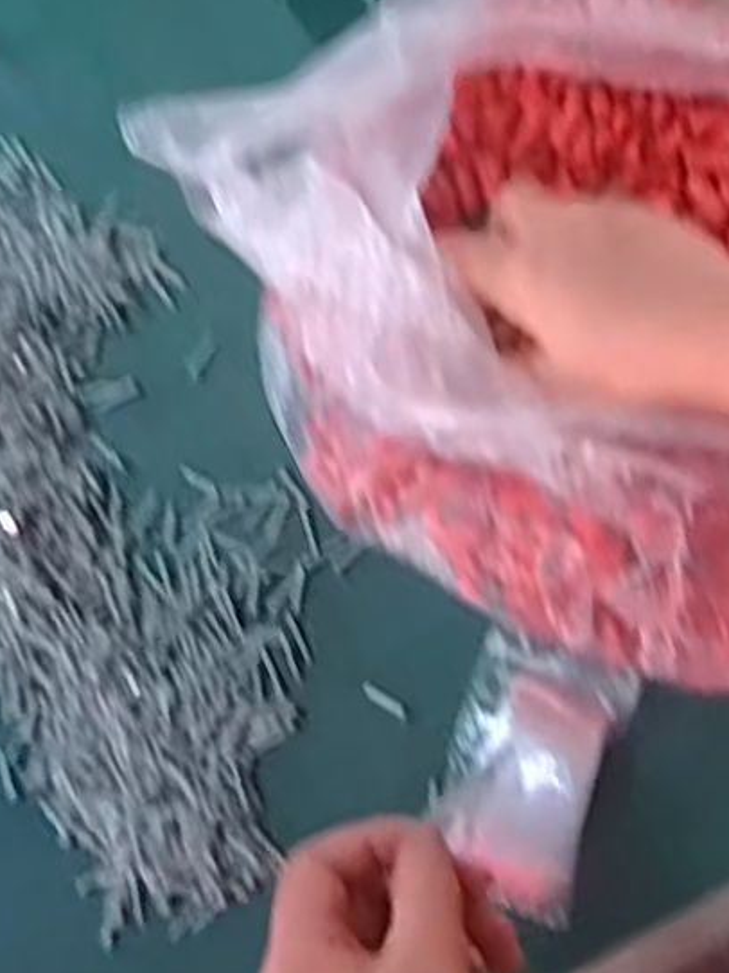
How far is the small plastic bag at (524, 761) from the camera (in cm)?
51.3
